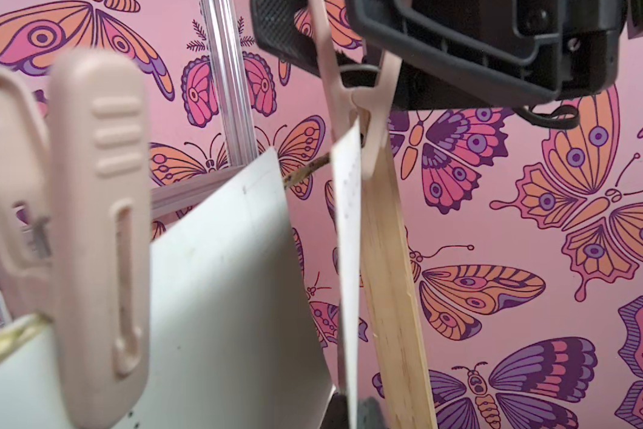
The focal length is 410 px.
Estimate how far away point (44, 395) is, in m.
0.062
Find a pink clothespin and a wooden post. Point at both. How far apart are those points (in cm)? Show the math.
Pink clothespin: at (377, 104), depth ~ 15.6 cm
Wooden post: at (393, 304), depth ~ 22.1 cm
Difference across the image ~ 9.0 cm
Depth difference = 22.1 - 15.6 = 6.5 cm
Straight-line distance = sqrt(difference across the image**2 + depth difference**2) = sqrt(9.0**2 + 6.5**2) = 11.1 cm
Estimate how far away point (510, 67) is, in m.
0.126
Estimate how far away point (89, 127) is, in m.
0.061
